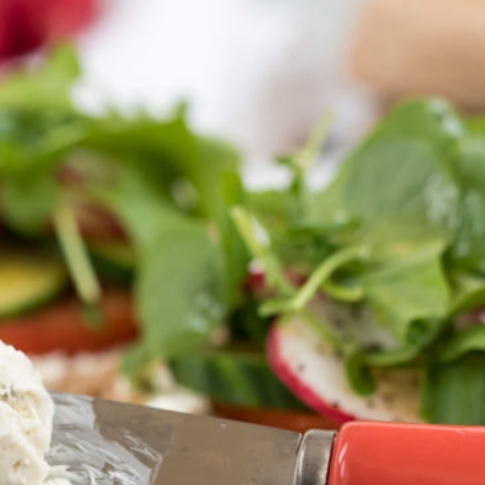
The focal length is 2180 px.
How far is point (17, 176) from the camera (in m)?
0.381
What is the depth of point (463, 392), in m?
0.314
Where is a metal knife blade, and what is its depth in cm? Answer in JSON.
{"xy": [170, 457], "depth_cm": 28.6}
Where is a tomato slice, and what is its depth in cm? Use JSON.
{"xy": [72, 326], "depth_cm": 38.0}
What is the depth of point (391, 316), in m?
0.314
